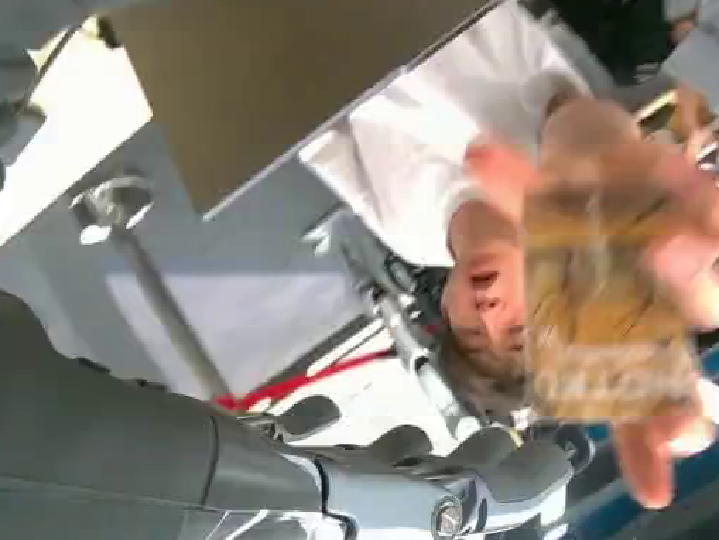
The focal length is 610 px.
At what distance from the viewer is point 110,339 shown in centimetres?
152.4

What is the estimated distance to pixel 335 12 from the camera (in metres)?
0.32

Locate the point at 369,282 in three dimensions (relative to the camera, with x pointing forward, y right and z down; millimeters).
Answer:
(2161, 39, 43)

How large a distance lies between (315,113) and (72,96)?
0.36 metres

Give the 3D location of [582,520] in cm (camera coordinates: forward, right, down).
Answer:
(385.8, 146.6, 164.9)

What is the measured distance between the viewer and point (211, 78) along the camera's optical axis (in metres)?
0.34

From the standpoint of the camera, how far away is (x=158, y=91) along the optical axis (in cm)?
35.8

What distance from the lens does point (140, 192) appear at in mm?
2265

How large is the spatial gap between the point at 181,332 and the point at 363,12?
6.231 ft

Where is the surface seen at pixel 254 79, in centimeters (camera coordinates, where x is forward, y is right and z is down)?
(32.8, -5.4, -10.0)

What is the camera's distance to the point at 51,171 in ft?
2.09

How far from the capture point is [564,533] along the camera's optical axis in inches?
155.18

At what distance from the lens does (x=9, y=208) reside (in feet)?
2.12

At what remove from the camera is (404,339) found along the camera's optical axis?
2.07 metres
